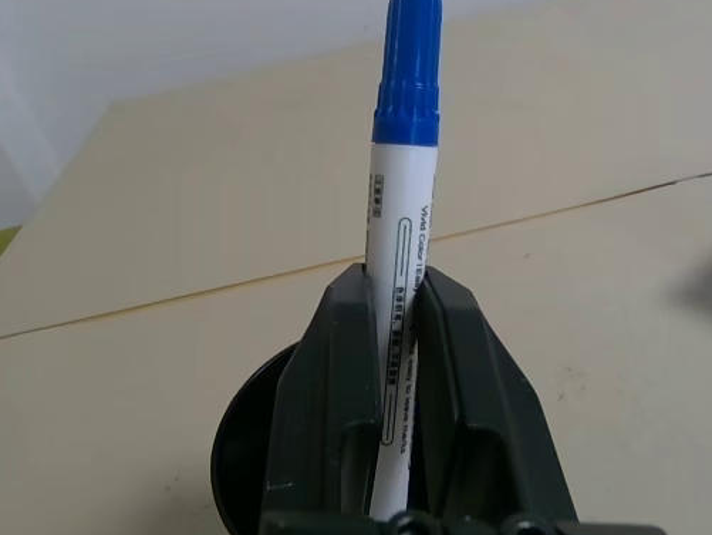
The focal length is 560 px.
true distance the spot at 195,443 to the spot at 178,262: 18.4 cm
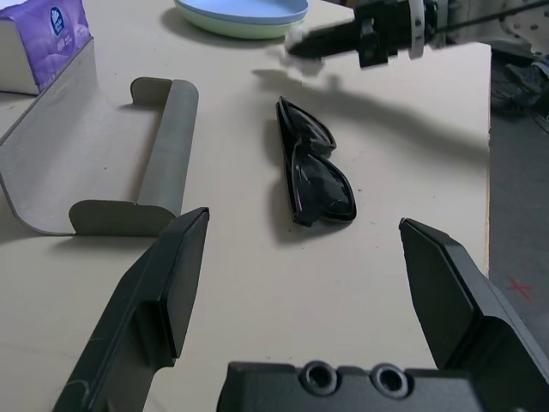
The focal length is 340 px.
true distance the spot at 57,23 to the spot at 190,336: 31.6 cm
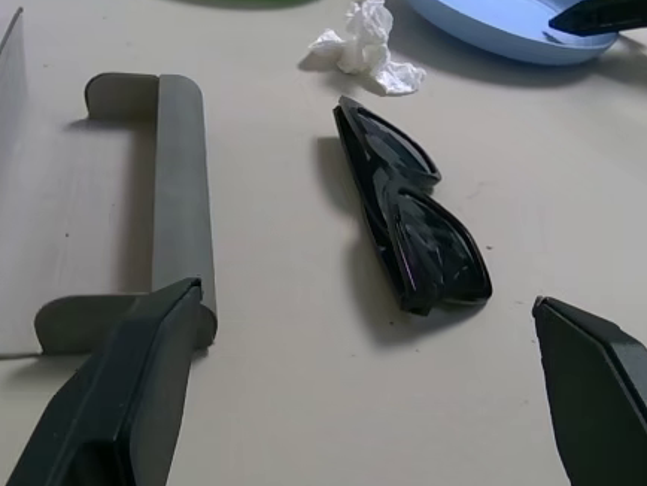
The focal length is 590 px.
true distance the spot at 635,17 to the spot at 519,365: 37.1 cm
